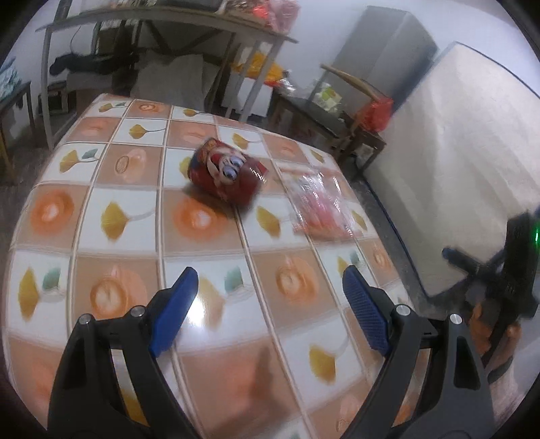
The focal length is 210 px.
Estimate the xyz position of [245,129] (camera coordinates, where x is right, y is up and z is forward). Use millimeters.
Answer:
(-56, 186, 423)

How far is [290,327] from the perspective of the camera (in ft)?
0.640

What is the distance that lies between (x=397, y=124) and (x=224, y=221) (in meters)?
1.862

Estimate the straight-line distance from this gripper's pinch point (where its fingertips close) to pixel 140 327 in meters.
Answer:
0.087

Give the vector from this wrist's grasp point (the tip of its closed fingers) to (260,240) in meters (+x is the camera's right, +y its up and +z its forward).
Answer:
(-0.013, 0.003, 0.123)

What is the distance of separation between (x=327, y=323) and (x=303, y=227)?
5.59 inches

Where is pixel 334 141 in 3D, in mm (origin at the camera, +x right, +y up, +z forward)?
(319, 367, 958)

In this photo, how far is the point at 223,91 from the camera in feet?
4.497

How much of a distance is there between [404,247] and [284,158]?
4.586 ft

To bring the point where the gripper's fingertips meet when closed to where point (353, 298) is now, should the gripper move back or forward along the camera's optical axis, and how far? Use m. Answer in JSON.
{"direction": "back", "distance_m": 0.033}

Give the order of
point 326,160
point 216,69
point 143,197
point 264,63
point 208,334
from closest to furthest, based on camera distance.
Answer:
1. point 208,334
2. point 143,197
3. point 326,160
4. point 264,63
5. point 216,69

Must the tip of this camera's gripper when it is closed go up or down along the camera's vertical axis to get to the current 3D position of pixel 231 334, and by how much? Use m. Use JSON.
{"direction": "down", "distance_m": 0.076}

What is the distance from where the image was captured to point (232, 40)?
1008mm

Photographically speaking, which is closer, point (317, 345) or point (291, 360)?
point (291, 360)

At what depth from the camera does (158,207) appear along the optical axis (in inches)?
8.62

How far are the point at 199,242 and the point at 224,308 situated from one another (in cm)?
7.6

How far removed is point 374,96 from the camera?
3.138 feet

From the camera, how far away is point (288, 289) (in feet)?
0.738

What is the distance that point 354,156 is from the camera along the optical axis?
1.843m

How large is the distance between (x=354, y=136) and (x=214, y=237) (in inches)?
52.22

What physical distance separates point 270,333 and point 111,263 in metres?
0.171

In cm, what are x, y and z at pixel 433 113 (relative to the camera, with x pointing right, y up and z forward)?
(131.0, 82.3, 113.6)

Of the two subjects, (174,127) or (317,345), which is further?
(174,127)

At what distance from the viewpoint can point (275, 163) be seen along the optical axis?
1.253ft

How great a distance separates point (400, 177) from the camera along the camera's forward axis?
4.637ft

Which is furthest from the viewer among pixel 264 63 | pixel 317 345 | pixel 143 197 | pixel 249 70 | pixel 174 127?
pixel 249 70
